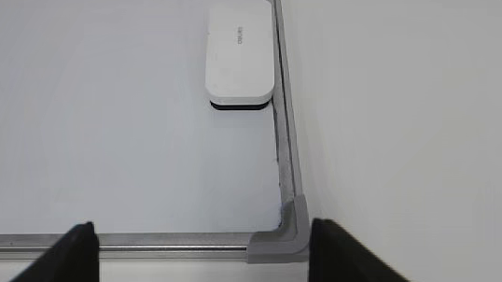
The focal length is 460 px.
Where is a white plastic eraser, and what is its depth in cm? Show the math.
Position in the image: (239, 58)
Edge pixels: (206, 54), (273, 54)
Size in pixels = 273 - 206 = 67 px
Physical size: about 6.6 cm
Depth = focal length * physical size / size in pixels = 460 * 6.6 / 67 = 45.3 cm
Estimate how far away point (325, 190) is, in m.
0.37
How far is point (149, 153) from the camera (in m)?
0.40
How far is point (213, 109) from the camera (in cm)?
42.5
